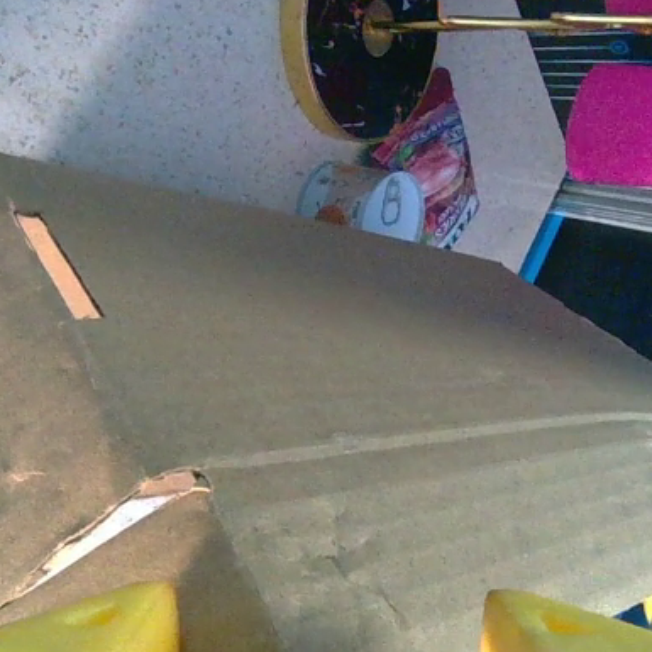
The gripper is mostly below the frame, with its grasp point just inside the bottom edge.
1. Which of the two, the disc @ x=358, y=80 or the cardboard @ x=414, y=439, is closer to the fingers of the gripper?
cardboard
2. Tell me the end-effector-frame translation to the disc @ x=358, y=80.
right by 1.6 cm, up by 5.1 cm and forward by 44.1 cm
